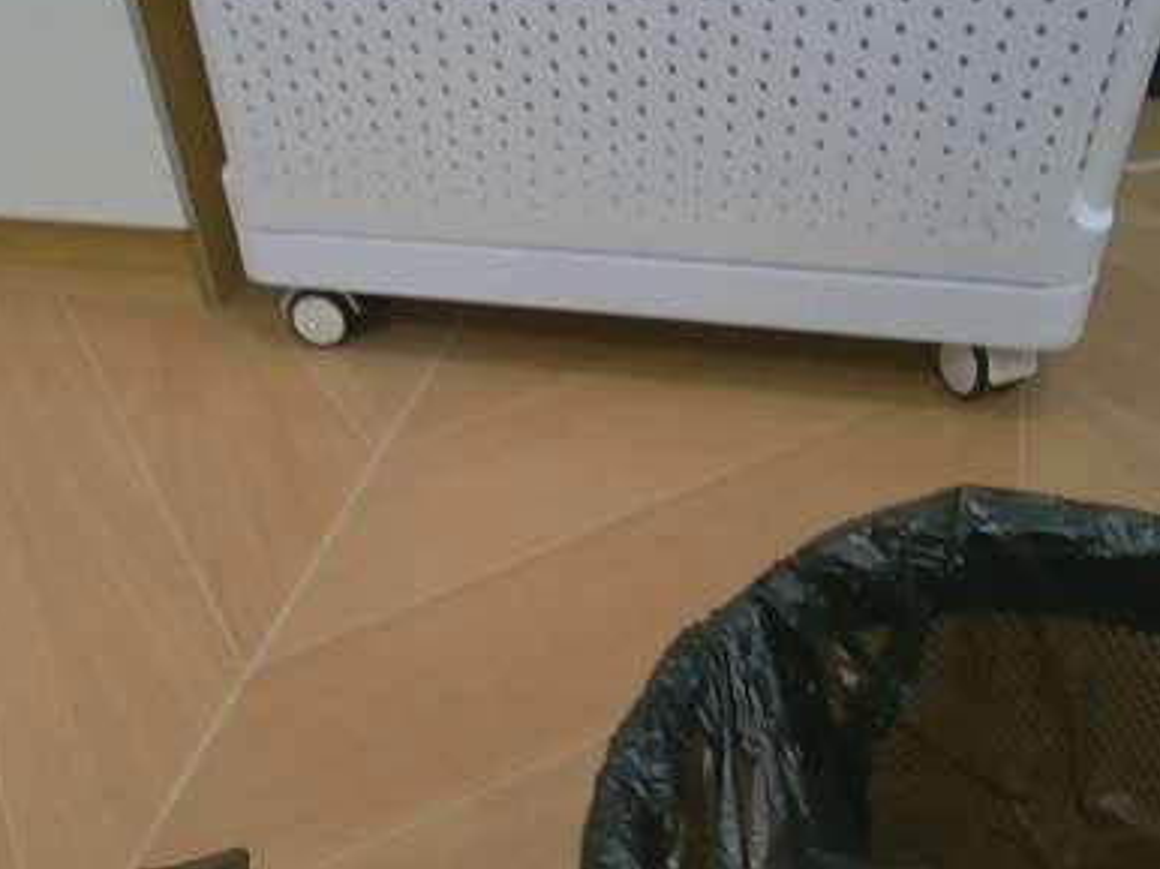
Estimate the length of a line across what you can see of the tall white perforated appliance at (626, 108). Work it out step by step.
Physical span ≈ 53.8 cm
Edges: (220, 108), (1137, 108)
Span in pixels = 1137 - 220 = 917 px
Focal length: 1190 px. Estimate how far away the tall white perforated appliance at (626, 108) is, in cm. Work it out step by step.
Depth = focal length × physical span / span in pixels = 1190 × 53.8 / 917 = 69.8 cm
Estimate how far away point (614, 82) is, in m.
0.68
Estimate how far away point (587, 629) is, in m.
0.66
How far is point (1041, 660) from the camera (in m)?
0.32
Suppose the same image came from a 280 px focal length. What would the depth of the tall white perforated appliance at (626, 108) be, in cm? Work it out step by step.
Depth = focal length × physical span / span in pixels = 280 × 53.8 / 917 = 16.4 cm
